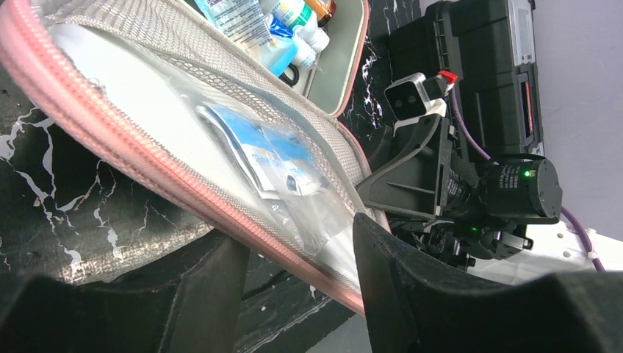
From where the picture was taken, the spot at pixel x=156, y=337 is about fifty-seven millimetres away.
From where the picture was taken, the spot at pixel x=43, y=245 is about two hundred sixty-nine millimetres away.
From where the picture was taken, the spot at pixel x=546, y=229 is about three hundred sixty-eight millimetres away.
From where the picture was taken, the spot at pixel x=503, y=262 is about four hundred sixty-one millimetres away.
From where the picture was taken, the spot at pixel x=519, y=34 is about five hundred twenty-two millimetres away.
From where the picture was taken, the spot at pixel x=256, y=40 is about three hundred fifty-six millimetres away.
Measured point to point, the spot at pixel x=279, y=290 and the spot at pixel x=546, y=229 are three hundred forty-one millimetres apart.
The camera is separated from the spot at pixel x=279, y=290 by four hundred forty-one millimetres.
